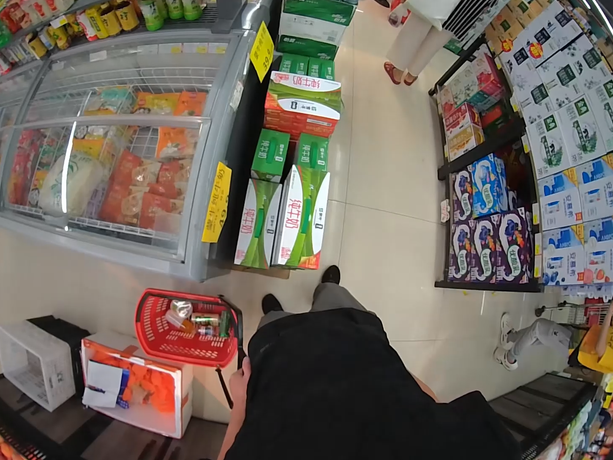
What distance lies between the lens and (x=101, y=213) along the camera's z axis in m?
0.789

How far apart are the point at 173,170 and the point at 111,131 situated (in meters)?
0.349

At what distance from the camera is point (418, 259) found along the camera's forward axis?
1565 mm

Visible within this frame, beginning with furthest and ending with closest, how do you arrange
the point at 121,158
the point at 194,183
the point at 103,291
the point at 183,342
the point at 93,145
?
the point at 103,291 > the point at 183,342 > the point at 121,158 > the point at 93,145 > the point at 194,183

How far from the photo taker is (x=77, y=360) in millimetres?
910

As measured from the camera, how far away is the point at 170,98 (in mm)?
895

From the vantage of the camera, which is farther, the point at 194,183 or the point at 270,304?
the point at 270,304

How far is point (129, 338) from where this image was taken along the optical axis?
1192mm

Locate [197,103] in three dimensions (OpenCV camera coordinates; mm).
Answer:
(-437, -523, 902)

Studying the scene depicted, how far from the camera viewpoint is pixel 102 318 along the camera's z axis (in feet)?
3.914

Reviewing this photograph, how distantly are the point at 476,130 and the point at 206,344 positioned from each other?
2.000m

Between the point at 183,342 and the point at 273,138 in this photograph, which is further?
the point at 183,342

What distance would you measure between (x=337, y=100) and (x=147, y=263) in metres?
0.829

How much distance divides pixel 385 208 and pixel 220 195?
1122mm

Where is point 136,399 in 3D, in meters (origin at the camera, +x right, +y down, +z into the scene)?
(-0.955, 0.982, 1.008)

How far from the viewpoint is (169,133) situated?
0.870 metres

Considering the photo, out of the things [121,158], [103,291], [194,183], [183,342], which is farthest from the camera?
[103,291]

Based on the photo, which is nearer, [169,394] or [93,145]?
[93,145]

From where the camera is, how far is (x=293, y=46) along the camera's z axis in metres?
0.916

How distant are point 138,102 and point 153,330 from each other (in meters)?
1.082

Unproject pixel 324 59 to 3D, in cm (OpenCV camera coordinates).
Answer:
(9.2, -75.3, 97.2)

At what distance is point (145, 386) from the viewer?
43.18 inches

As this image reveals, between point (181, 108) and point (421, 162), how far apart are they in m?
1.497
